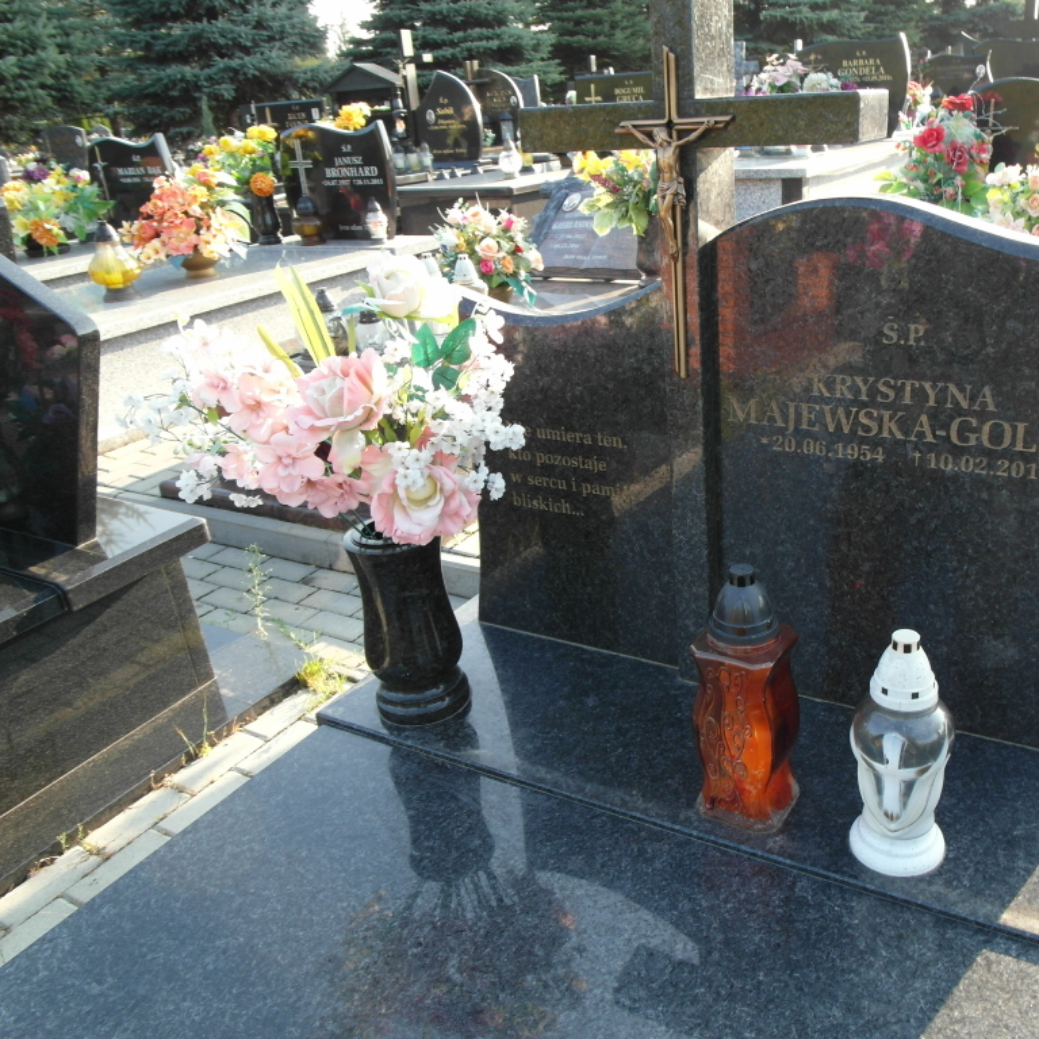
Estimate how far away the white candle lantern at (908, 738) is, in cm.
113.4
